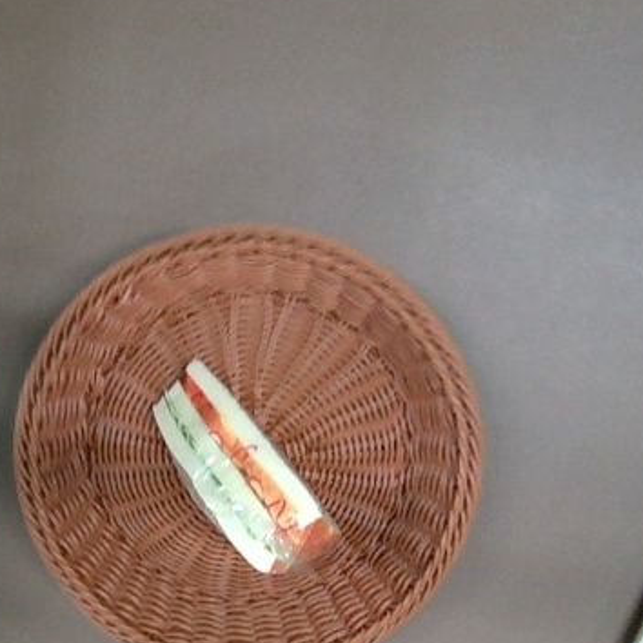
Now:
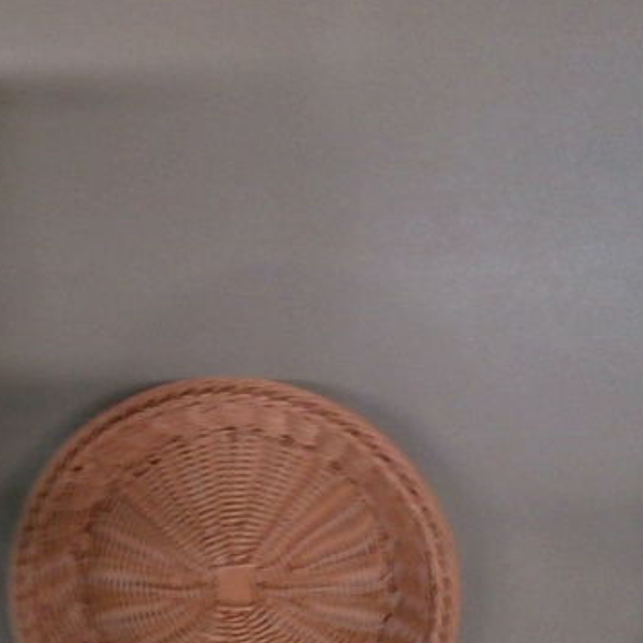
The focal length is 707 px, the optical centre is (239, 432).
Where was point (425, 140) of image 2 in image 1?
[541, 27]
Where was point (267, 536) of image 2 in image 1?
[291, 413]
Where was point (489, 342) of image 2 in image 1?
[555, 255]
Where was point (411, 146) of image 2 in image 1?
[525, 30]
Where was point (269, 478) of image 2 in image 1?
[306, 353]
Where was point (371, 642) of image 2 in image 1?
[372, 540]
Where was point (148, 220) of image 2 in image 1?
[233, 53]
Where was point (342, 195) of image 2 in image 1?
[442, 68]
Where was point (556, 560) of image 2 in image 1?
[568, 490]
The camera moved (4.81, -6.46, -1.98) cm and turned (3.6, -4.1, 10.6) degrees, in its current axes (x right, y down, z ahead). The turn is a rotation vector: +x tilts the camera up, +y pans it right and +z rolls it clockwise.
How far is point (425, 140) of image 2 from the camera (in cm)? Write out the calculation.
Match in image 1: (541, 27)
Lens distortion: small
Without the rotation = (541, 27) rotated by (-3.6, 4.1, -10.6) degrees = (514, 21)
Parallax in y = 21 - 140 = -119 px
Pixels from centre = 21 - 432 = -411 px
Depth = (focal length · move down - pixels from centre · move ahead) / parallax = (707 · (-6.46) - (-411) · (-1.98)) / (-119) = (-4567.22 - 813.78) / (-119) = -5381 / (-119) = 45.2 cm
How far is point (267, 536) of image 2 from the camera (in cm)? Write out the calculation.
Match in image 1: (291, 413)
Lens distortion: small
Without the rotation = (291, 413) rotated by (-3.6, 4.1, -10.6) degrees = (342, 443)
Parallax in y = 443 - 536 = -93 px
Pixels from centre = 443 - 432 = 11 px
Depth = (focal length · move down - pixels from centre · move ahead) / parallax = (707 · (-6.46) - 11 · (-1.98)) / (-93) = (-4567.22 - (-21.78)) / (-93) = -4545.44 / (-93) = 48.9 cm
